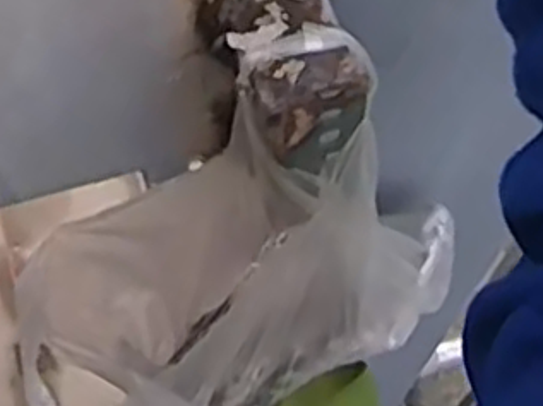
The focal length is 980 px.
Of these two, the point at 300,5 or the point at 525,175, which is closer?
the point at 525,175

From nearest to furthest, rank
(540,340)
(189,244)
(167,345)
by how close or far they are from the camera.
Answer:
(540,340), (189,244), (167,345)

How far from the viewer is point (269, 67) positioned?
359 millimetres

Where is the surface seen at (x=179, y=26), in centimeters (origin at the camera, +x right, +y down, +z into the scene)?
(-3.6, -6.9, 38.0)

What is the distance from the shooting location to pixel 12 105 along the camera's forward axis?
1.314 ft

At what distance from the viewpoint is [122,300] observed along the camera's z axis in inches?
23.03

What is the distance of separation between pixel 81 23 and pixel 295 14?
0.262 feet

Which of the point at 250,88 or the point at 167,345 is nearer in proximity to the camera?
the point at 250,88

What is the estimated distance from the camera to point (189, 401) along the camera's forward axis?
1.598 ft

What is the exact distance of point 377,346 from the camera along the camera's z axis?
524 mm

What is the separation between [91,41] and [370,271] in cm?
18.1

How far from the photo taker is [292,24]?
0.361m

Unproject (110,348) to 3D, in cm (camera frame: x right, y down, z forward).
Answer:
(-10.1, 9.1, 62.4)

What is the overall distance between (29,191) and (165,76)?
0.333 ft

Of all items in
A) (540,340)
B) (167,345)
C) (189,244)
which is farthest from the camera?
(167,345)

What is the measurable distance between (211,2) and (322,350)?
0.238 metres

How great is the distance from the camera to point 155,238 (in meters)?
0.519

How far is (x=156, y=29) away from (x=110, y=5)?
2.7cm

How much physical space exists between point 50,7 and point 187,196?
144 millimetres

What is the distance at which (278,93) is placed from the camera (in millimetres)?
357

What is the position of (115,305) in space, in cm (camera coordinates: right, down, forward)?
(-9.2, 6.1, 58.6)

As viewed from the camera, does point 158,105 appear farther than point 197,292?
No

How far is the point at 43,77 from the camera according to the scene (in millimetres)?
387
